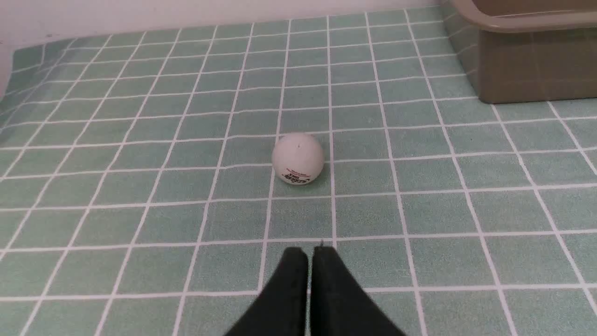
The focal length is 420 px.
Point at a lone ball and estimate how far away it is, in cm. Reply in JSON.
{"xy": [298, 158], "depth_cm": 30.9}
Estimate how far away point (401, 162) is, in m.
0.346
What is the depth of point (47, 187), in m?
0.363
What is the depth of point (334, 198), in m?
0.323
